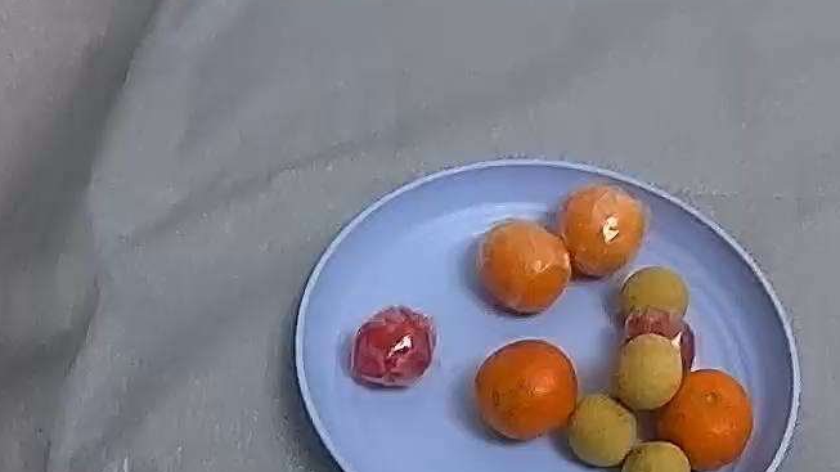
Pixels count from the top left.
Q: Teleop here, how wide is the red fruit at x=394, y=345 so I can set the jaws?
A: 32 millimeters
